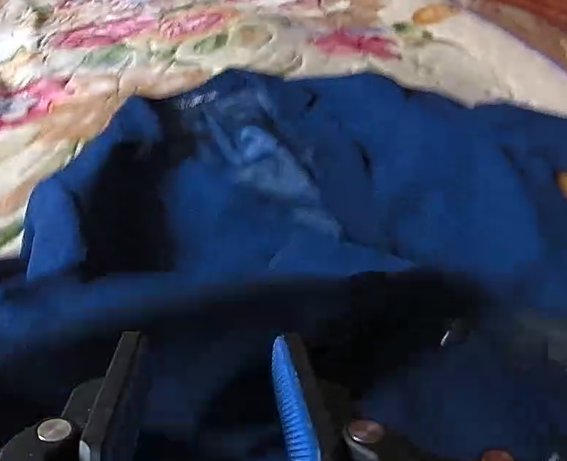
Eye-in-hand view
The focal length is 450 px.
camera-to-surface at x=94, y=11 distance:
842 mm
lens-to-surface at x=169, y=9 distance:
799 mm
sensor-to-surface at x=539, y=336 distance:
236 mm
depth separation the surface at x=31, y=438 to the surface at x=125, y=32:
636 mm
